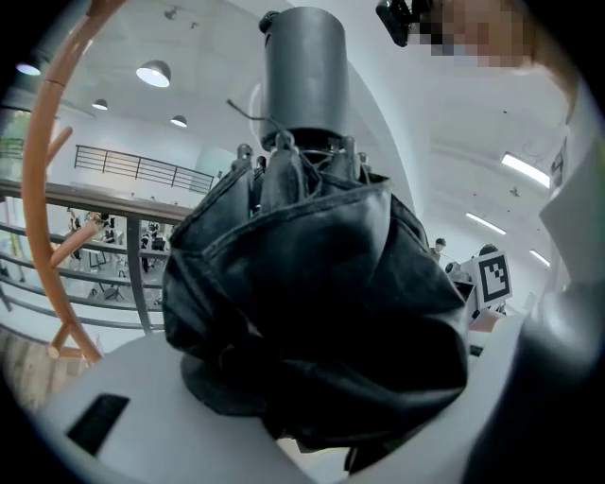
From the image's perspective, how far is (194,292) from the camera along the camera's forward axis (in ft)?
0.215

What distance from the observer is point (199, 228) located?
7.1cm

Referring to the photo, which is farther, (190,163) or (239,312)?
(190,163)

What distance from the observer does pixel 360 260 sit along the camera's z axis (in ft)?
0.226

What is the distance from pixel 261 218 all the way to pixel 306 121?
7.6 cm

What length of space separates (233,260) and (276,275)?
24 millimetres

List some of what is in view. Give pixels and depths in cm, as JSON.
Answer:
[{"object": "umbrella", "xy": [311, 321], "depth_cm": 7.1}]

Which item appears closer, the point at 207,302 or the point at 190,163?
the point at 207,302

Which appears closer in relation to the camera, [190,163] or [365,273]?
[365,273]

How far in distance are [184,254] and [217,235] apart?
0.023 meters

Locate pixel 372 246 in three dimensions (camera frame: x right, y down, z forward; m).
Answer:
(0.037, 0.003, 0.069)

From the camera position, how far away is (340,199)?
0.063 m

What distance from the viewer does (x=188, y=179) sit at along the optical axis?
4426mm

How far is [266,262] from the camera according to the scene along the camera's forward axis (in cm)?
6.5

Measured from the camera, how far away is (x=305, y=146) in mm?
95

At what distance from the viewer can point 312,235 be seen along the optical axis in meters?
0.064

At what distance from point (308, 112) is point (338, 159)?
4.5 centimetres

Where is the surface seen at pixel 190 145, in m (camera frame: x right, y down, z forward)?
(-3.958, -3.406, 3.804)
